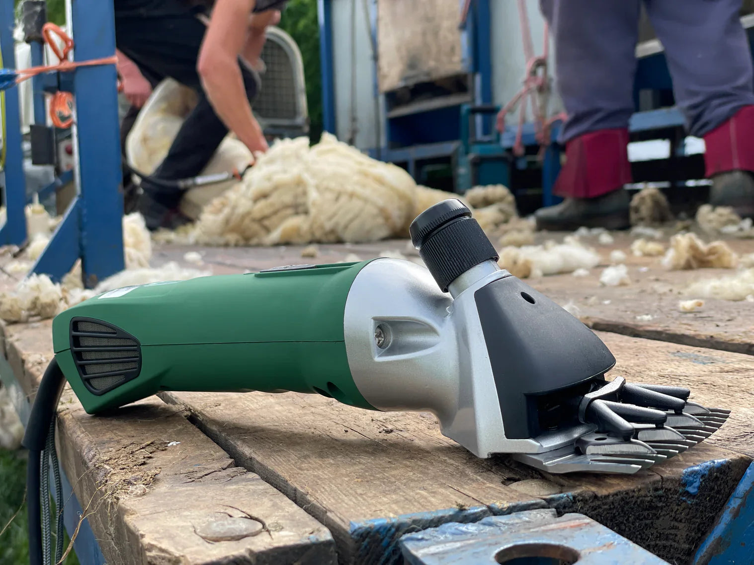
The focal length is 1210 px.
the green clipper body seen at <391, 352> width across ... 80 mm
